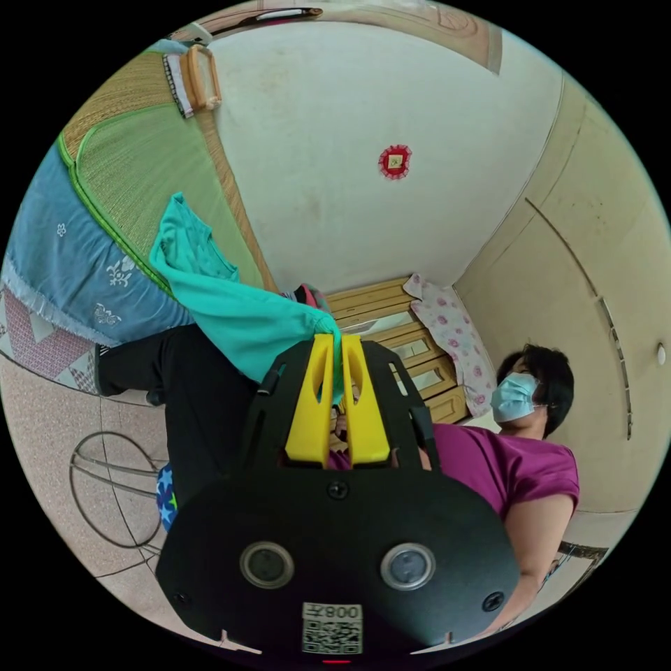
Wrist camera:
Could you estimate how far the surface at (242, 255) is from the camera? 1.319 m
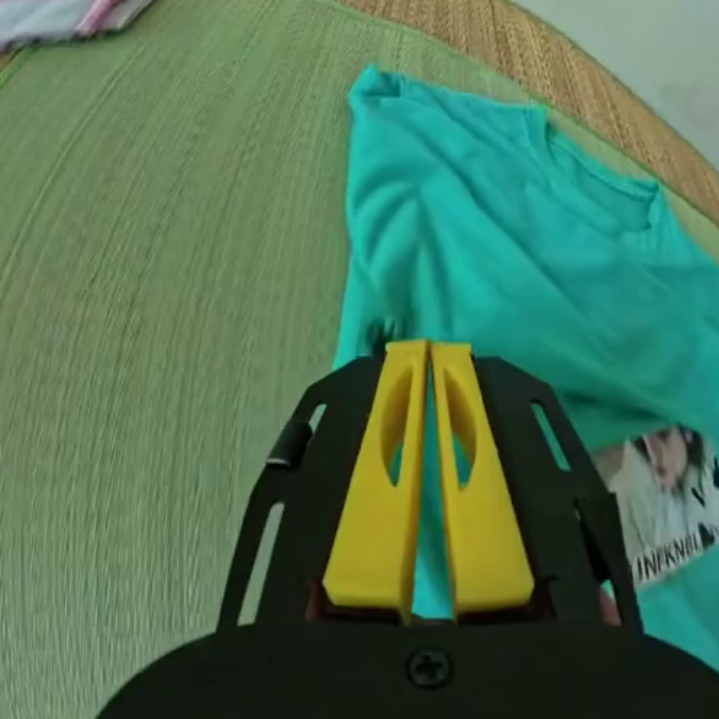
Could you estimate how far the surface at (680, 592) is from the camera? 0.346 m
